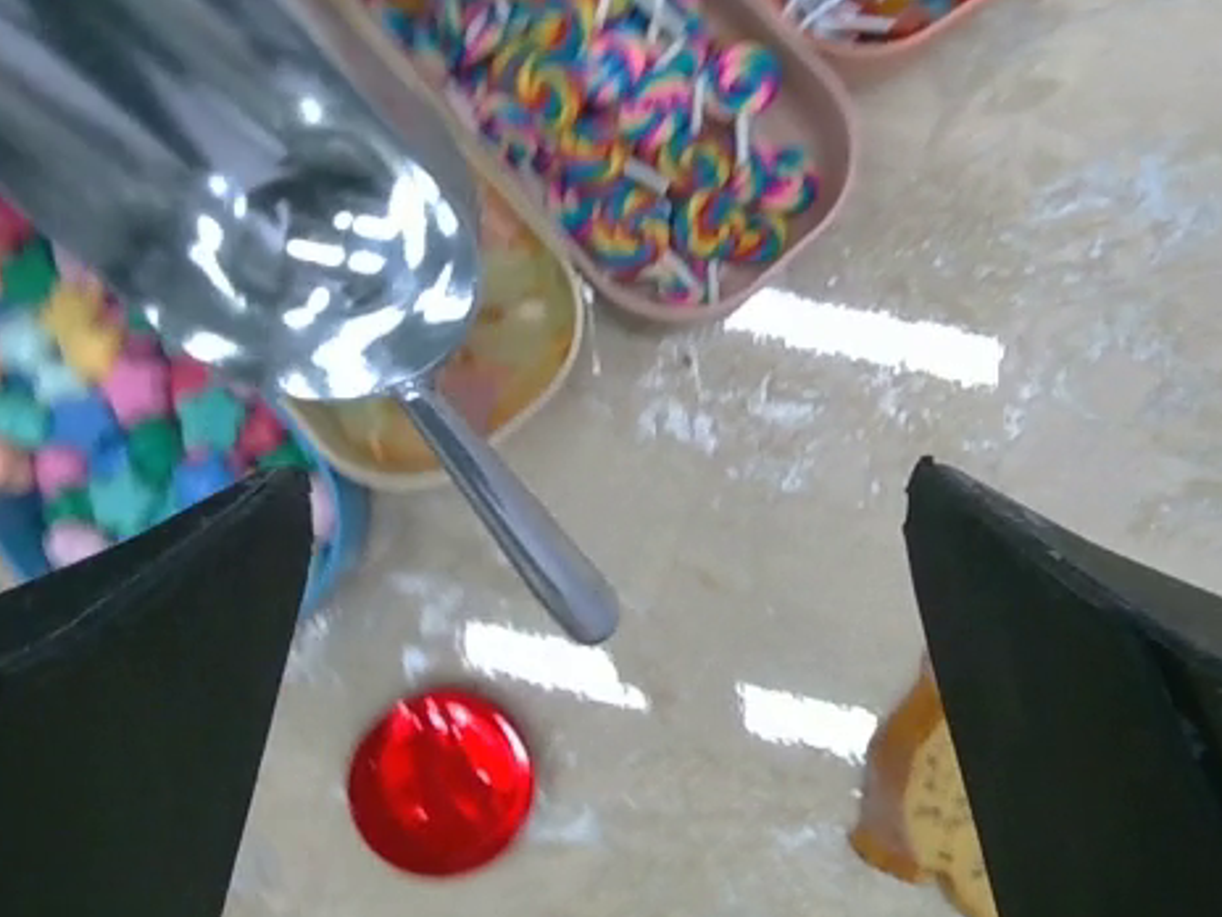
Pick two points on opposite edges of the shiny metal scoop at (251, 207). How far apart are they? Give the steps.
True size ≈ 5.5 cm
Edges: (148, 309), (391, 71)
Apparent size = √((391 - 148)² + (309 - 71)²) = 340 px
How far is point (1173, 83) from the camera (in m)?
0.373
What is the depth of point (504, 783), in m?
0.356
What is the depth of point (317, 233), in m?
0.165
